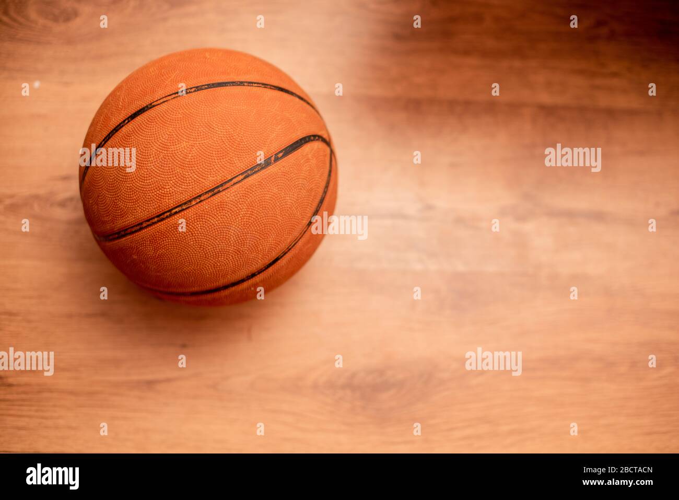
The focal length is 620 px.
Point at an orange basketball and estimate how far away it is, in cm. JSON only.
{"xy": [208, 177], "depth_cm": 55.9}
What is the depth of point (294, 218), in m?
0.595
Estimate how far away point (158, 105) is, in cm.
57.4
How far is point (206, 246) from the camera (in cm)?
57.5
